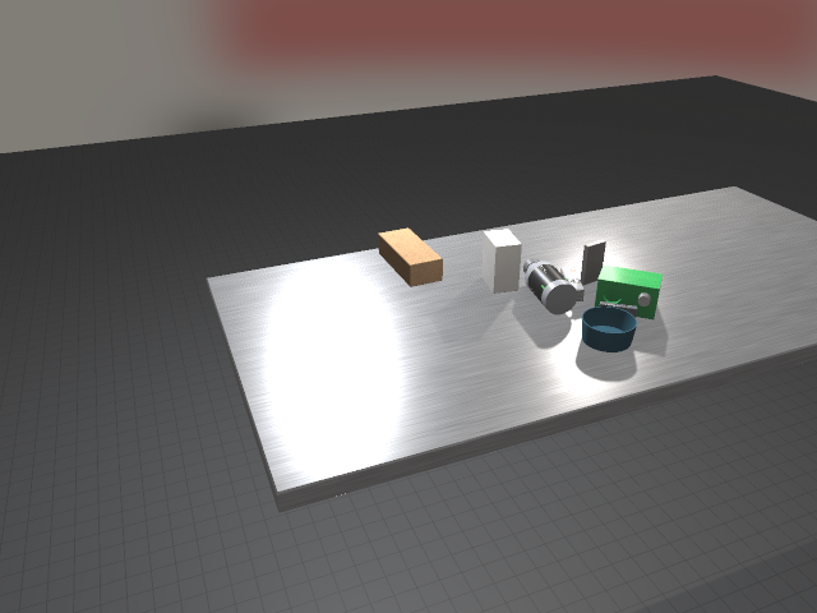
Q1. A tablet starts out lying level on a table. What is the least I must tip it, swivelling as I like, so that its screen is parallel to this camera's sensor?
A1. 61°

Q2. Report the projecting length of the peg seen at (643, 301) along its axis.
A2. 1.2 centimetres

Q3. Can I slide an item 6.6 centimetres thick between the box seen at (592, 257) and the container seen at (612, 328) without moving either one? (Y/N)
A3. Y

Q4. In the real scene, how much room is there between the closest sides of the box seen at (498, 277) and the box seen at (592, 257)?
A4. 10.6 centimetres

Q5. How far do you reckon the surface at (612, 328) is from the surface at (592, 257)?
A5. 15.3 centimetres

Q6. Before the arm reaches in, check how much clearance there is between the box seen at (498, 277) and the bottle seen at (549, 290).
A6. 0.8 centimetres

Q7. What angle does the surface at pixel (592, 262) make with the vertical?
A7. 1°

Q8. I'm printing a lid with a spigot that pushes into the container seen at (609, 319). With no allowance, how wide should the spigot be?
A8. 7.2 centimetres

